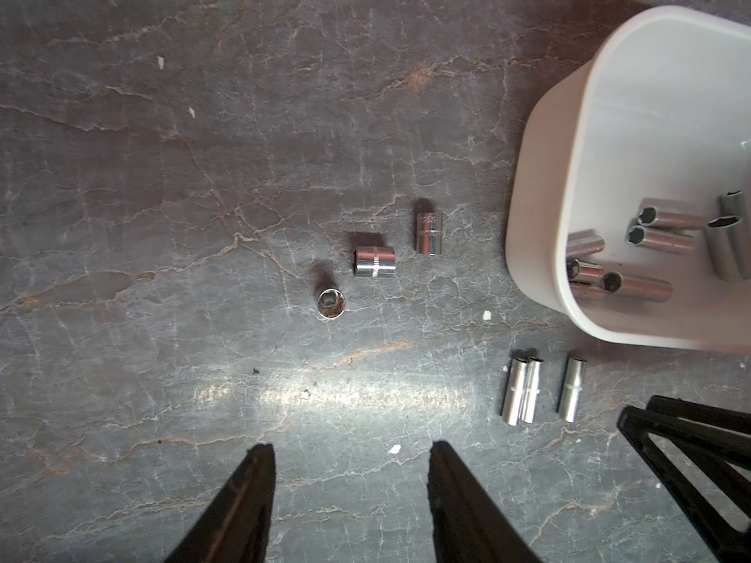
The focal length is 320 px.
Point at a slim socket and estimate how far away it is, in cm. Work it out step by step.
Pixel: (665, 241)
Endpoints: (626, 233), (694, 247)
Apparent size = sqrt((694 - 626)^2 + (247 - 233)^2) = 69 px
Real size ≈ 5.2 cm
Distance from the camera = focal length * real size / apparent size = 320 * 5.2 / 69 = 24.1 cm
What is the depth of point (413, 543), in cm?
25.1
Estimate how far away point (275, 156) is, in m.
0.199
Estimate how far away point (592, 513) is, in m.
0.278
